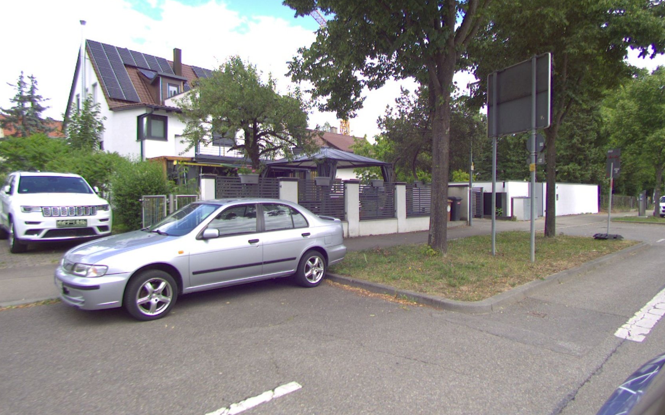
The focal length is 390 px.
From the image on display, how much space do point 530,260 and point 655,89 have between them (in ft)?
77.5

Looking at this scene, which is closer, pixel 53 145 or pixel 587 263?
pixel 587 263

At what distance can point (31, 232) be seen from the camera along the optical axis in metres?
7.82

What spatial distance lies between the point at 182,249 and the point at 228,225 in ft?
5.85

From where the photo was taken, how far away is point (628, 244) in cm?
1153

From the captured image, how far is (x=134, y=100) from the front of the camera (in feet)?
74.3

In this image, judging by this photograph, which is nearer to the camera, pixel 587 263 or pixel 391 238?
pixel 587 263

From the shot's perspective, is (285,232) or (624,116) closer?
(285,232)

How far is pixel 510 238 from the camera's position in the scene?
12.1m

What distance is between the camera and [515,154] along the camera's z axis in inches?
1375

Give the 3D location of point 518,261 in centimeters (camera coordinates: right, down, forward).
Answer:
(364, 102, 798)

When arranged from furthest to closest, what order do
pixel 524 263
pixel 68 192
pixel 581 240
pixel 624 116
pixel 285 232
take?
1. pixel 624 116
2. pixel 581 240
3. pixel 68 192
4. pixel 524 263
5. pixel 285 232

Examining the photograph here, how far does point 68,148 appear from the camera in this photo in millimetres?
14634

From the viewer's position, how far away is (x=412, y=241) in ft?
37.7

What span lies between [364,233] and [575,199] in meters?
23.8

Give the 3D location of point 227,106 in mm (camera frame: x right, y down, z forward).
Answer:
(-2706, -2494, 9901)

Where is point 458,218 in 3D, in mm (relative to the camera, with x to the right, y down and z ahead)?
(5397, 442, 17227)

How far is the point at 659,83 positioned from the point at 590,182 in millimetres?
9663

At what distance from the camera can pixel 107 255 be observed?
432 cm

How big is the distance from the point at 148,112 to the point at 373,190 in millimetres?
11791

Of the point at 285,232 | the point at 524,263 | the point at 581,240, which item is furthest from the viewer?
the point at 581,240

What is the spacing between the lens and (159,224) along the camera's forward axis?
5.73 meters

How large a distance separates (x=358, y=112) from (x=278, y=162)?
3.79m
